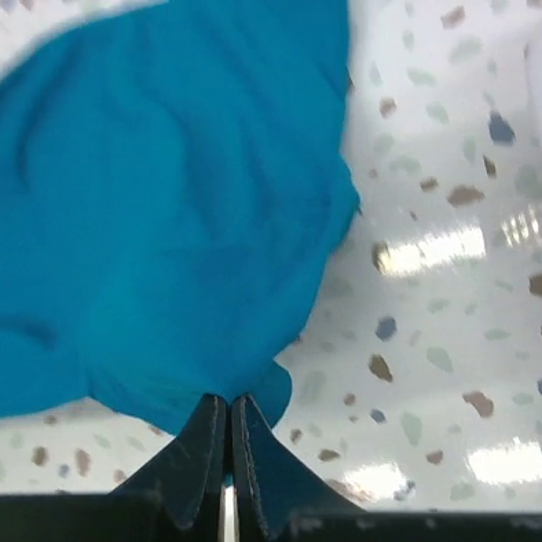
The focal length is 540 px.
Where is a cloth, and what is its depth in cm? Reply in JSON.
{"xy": [110, 226], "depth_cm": 38.2}
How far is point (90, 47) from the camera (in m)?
0.400
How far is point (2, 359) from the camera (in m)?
0.403
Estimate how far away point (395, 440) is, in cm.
34.6
